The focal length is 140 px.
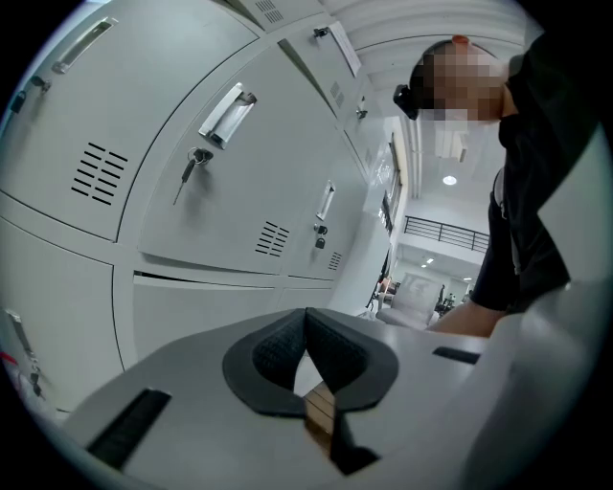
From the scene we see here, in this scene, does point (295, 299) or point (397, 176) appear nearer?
point (295, 299)

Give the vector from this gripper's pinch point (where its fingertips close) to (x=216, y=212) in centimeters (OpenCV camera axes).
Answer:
(-13.6, -9.6, 7.9)

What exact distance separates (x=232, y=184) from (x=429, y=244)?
6758mm

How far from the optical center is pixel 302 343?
0.313ft

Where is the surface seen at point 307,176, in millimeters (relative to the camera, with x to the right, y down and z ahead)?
(6, -148, 306)

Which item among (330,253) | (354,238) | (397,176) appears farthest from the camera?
(397,176)

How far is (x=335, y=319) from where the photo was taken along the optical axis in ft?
0.290

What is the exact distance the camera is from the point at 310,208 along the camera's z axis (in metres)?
0.342

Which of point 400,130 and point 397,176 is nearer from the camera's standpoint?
point 400,130

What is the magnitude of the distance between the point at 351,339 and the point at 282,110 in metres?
0.338

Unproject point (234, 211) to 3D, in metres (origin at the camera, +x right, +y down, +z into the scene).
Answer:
(-0.110, -0.047, 0.208)

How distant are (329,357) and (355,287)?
576mm

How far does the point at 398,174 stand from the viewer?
444.6cm

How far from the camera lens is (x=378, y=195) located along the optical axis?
82.4 centimetres

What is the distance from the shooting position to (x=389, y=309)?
1.232 meters

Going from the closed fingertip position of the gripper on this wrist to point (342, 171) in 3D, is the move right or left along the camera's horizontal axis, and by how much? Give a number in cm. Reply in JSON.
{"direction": "right", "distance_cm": 10.4}

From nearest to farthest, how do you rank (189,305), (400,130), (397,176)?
(189,305), (400,130), (397,176)

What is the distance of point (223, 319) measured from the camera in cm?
22.5

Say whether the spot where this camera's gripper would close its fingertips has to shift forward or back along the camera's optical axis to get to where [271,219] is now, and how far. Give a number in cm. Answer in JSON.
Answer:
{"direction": "forward", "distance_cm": 15.6}

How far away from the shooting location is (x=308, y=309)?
10.1cm

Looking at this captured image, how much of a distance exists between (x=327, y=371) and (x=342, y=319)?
0.038 metres

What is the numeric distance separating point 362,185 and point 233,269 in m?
0.537

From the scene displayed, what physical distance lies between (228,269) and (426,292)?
5.792 feet

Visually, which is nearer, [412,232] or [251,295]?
[251,295]

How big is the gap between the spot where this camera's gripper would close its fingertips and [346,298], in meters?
0.520

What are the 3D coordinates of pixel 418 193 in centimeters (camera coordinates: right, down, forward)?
(471.4, -203.4, 497.5)

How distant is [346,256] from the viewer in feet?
1.858
